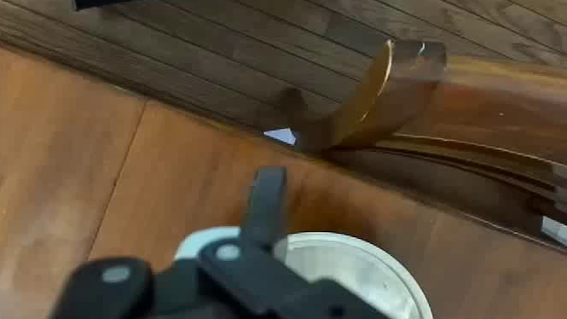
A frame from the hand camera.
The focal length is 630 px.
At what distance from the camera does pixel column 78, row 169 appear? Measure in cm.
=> 52.9 cm or so.
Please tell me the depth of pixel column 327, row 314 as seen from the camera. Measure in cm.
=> It's roughly 9.3 cm from the lens.
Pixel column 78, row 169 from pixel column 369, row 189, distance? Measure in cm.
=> Somewhere around 24.4 cm.
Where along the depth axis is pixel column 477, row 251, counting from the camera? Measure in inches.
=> The camera is 22.2 in from pixel column 477, row 251.
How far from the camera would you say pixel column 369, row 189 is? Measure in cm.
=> I'd estimate 54.9 cm.
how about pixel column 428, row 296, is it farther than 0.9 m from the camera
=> no
